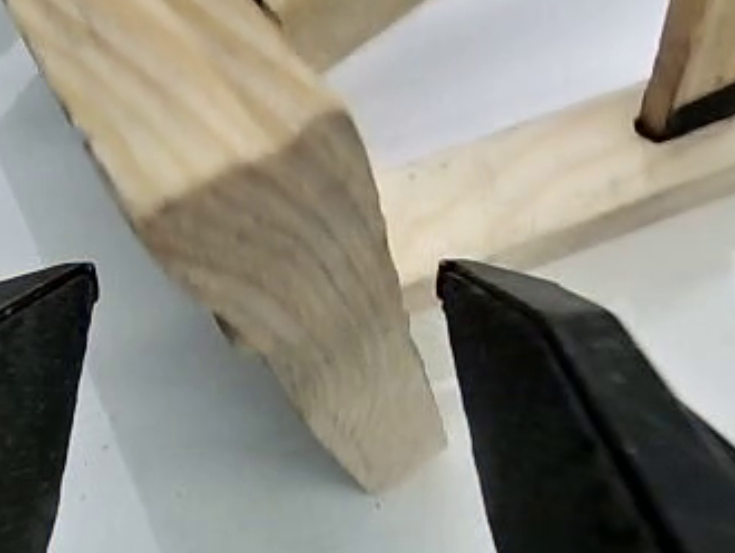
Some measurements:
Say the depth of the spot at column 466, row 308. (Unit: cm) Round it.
9 cm.
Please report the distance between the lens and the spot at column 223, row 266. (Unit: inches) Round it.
3 in.
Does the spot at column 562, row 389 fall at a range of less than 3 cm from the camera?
No.
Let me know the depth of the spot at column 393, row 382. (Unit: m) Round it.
0.12 m.
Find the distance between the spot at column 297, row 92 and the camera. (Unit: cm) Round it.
7 cm.
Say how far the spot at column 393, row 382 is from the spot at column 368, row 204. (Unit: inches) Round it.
2 in.
